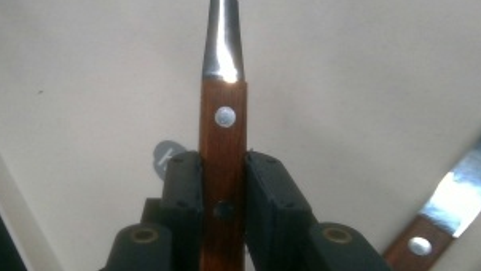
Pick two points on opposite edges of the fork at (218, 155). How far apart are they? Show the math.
Actual span ≈ 1.2 cm
Edges: (199, 155), (244, 156)
Apparent span = √((244 − 199)² + (156 − 155)²) = 45 px
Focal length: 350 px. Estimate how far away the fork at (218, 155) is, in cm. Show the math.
Depth = focal length × actual span / apparent span = 350 × 1.2 / 45 = 9.3 cm
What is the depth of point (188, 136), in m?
0.17
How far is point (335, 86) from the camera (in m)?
0.15
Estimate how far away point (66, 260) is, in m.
0.17
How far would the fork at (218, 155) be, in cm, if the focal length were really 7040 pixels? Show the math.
Depth = focal length × actual span / apparent span = 7040 × 1.2 / 45 = 187.7 cm
